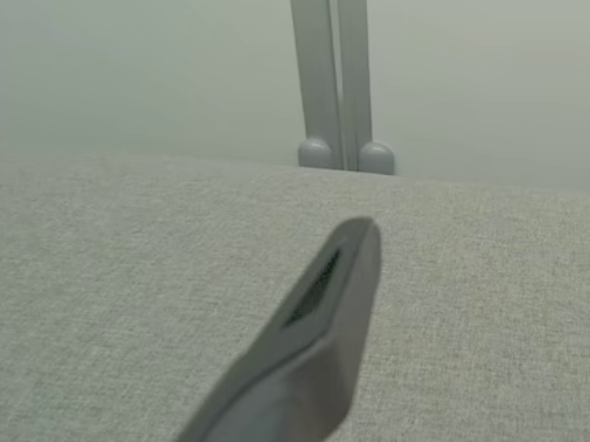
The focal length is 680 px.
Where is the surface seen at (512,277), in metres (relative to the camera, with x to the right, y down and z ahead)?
(0.110, 0.030, 0.339)

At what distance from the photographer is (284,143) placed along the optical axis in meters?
0.808

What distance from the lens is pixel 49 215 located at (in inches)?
17.08

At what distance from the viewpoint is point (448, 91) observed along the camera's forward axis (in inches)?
27.78

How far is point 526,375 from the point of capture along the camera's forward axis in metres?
0.281

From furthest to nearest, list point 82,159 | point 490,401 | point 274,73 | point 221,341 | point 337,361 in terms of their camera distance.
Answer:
point 274,73
point 82,159
point 221,341
point 490,401
point 337,361

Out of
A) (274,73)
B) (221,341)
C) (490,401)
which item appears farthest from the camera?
(274,73)

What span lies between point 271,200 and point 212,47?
38.8 centimetres

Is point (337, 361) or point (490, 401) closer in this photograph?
point (337, 361)

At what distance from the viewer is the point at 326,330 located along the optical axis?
88 mm

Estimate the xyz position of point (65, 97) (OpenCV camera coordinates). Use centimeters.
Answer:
(-25.7, -14.4, 87.4)

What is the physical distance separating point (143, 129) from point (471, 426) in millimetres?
671

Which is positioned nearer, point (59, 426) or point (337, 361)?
point (337, 361)

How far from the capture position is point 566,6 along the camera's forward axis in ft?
2.010

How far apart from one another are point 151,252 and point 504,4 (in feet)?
1.419

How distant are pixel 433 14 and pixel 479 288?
1.366 ft

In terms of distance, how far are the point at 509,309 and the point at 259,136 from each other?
53.6 cm

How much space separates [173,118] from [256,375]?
780 mm

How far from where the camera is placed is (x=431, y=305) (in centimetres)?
32.6

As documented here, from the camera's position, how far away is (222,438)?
7.6 cm

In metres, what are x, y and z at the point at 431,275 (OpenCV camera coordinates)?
(0.069, 0.029, 0.348)

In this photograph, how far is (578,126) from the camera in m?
0.673
